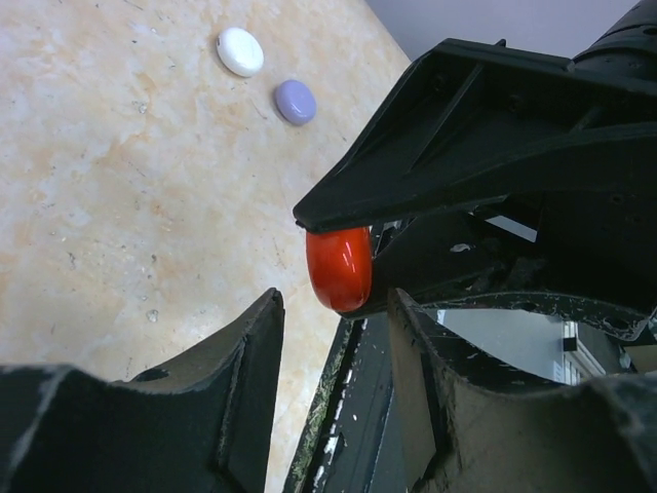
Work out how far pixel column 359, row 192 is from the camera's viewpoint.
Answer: Somewhere near 13.0 cm.
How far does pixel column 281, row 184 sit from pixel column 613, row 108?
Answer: 32.9 cm or so.
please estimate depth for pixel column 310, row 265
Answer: That's 14.4 cm.
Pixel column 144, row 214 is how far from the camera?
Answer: The depth is 30.7 cm.
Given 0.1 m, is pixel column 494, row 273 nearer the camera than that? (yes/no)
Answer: No.
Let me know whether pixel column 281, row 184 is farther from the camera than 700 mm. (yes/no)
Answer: No.
